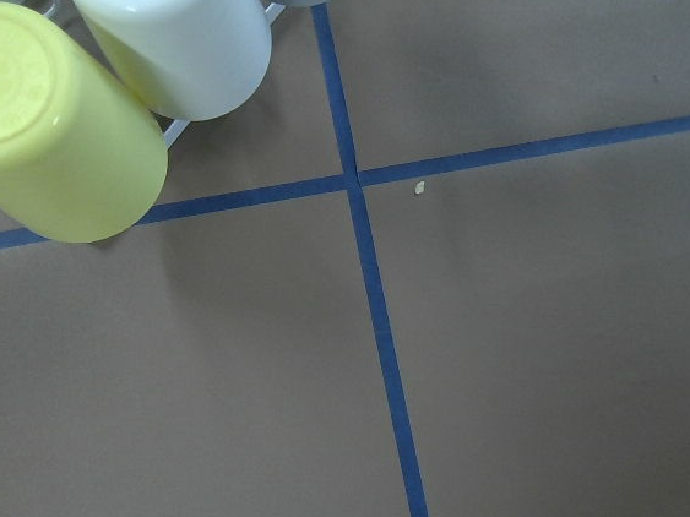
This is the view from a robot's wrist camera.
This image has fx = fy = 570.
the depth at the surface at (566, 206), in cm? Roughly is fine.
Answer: 35 cm
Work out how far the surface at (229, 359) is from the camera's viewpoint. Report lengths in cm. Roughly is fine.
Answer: 33 cm
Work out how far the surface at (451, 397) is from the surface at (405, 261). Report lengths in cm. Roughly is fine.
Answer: 8 cm
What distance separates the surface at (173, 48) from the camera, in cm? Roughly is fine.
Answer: 21 cm
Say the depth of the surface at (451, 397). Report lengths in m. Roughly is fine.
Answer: 0.33 m
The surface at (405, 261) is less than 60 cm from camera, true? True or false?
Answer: True
